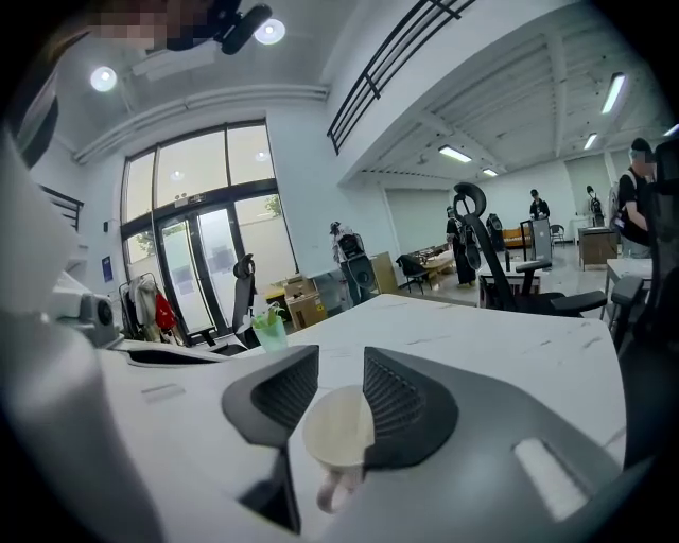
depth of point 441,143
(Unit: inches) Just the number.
87.8
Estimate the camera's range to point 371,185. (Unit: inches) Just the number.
130.8
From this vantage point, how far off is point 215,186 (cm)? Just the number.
238.8
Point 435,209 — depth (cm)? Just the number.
409.2
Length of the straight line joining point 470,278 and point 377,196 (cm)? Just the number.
258.6
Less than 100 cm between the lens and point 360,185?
nope
